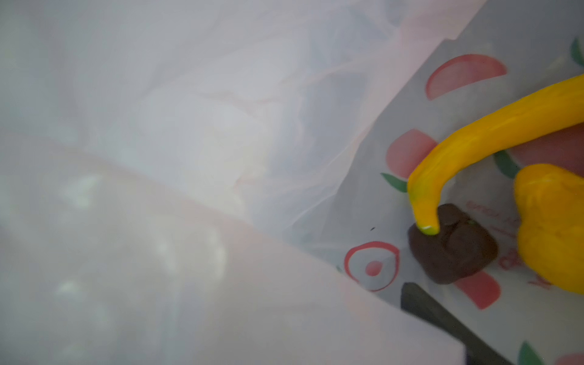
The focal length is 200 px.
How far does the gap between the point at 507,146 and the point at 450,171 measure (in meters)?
0.04

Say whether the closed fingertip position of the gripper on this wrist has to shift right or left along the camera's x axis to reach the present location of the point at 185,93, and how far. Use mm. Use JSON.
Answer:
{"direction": "left", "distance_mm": 166}

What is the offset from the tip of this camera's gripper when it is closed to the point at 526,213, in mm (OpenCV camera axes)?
(163, -29, 48)

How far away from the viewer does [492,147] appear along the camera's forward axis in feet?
0.56

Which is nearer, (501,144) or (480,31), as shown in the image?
(501,144)

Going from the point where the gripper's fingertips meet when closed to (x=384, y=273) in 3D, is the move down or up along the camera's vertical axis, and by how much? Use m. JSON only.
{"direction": "down", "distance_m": 0.050}

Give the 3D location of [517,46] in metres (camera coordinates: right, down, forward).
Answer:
(0.206, -0.116, 0.188)

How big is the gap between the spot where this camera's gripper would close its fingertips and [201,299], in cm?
23.3

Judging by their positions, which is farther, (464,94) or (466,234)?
(464,94)

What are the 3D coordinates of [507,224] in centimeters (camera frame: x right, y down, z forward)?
(17.9, 3.5, 17.1)

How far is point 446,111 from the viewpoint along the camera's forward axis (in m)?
0.22

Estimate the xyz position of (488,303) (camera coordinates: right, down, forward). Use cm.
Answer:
(16.2, 9.6, 17.0)

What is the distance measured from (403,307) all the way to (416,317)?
1.1cm

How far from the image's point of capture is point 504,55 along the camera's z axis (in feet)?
0.63

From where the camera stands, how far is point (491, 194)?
18.2cm

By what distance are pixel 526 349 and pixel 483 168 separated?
0.440 ft

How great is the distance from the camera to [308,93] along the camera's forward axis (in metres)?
0.31

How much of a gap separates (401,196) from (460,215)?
0.196 feet

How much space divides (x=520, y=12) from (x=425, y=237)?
215 millimetres

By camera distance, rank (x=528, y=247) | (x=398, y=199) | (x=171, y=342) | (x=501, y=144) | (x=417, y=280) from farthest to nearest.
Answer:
(x=398, y=199), (x=417, y=280), (x=501, y=144), (x=528, y=247), (x=171, y=342)

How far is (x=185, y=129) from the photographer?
12.48 inches

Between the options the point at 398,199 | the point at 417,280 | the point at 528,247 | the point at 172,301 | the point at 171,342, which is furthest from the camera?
the point at 172,301

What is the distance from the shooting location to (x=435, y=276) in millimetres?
188

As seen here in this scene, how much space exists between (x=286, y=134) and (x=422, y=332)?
274 mm

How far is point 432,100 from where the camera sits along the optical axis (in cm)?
23.3

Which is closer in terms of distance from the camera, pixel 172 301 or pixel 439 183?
pixel 439 183

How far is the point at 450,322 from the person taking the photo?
6.9cm
